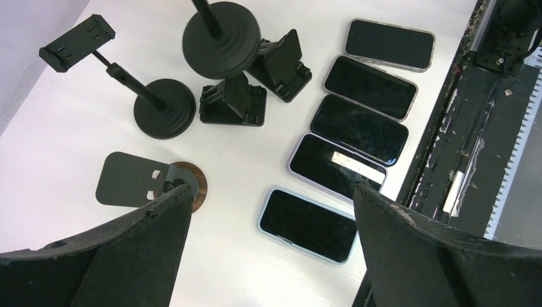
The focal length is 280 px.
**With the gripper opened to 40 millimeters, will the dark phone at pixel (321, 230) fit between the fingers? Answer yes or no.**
no

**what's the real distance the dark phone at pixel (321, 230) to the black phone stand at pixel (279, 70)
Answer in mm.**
258

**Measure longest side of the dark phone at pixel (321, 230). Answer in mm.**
144

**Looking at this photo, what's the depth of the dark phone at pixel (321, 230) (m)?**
0.429

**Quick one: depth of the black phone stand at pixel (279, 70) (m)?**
0.434

